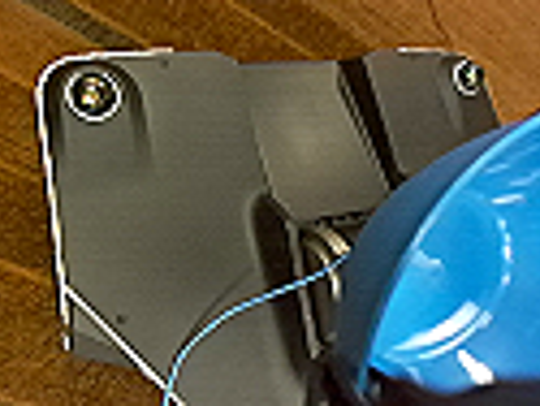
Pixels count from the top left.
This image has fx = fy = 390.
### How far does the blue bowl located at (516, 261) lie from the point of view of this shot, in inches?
About 6.9in

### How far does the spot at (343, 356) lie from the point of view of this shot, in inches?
About 5.2in

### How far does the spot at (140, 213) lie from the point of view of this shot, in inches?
About 16.1in

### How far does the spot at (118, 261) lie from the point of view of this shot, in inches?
About 15.5in

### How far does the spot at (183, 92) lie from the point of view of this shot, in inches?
About 17.9in

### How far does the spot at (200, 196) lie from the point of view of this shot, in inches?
About 16.9in

